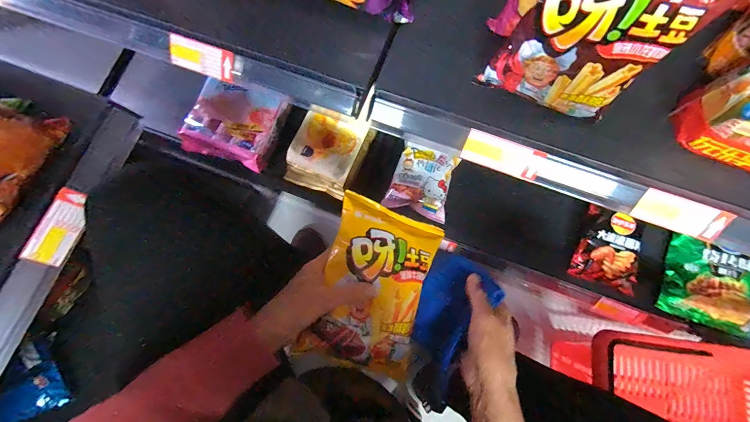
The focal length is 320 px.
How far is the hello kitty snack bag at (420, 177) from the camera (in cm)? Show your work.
Endpoints: (439, 150), (418, 213)
Actual size ≈ 13.6 cm
Size in pixels = √((439 - 418)² + (213 - 150)²) = 66 px
Distance from the camera = focal length · actual size / size in pixels = 320 · 13.6 / 66 = 65.9 cm
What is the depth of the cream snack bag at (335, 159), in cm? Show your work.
Endpoints: (345, 115), (308, 188)
Actual size ≈ 16.9 cm
Size in pixels = √((345 - 308)² + (188 - 115)²) = 82 px
Distance from the camera = focal length · actual size / size in pixels = 320 · 16.9 / 82 = 66.0 cm
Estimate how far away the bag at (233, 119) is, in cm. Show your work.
Endpoints: (189, 111), (276, 137)
Actual size ≈ 19.2 cm
Size in pixels = √((276 - 189)² + (137 - 111)²) = 91 px
Distance from the camera = focal length · actual size / size in pixels = 320 · 19.2 / 91 = 67.5 cm
